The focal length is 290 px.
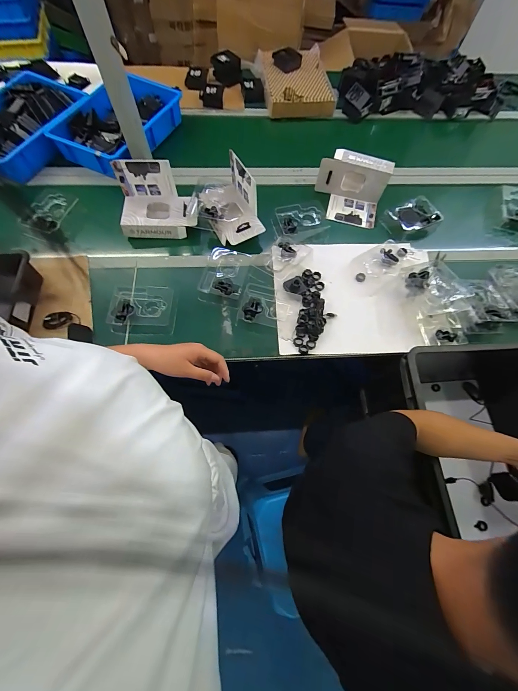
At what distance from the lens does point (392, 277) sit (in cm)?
84.4

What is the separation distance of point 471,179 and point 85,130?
138.7cm

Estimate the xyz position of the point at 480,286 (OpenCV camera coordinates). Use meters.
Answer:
(0.620, -0.164, 0.808)

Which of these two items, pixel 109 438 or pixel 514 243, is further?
pixel 514 243

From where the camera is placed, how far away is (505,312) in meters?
0.76

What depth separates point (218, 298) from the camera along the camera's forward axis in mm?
817

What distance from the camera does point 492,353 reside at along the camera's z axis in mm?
866

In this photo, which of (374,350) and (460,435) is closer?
(460,435)

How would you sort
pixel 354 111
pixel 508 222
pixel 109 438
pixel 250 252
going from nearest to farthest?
pixel 109 438 < pixel 250 252 < pixel 508 222 < pixel 354 111

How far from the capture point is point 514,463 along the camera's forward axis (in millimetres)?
575

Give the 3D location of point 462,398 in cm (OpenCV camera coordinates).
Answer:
(72.9, 19.1, 103.2)

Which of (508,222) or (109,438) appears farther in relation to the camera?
(508,222)

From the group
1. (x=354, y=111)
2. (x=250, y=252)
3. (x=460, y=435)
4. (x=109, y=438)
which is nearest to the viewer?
(x=109, y=438)

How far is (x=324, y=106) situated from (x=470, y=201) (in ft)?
2.20

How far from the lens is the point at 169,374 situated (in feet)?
1.55

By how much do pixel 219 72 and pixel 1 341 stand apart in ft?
4.85

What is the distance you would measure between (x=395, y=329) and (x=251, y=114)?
1053 mm

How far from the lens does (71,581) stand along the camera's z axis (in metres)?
0.15

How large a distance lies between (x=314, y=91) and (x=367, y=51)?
791mm

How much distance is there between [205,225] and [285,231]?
0.25 metres

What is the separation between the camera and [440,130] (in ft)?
4.10

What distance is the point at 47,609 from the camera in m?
0.14

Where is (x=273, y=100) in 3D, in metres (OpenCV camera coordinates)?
(0.058, -0.956, 1.121)
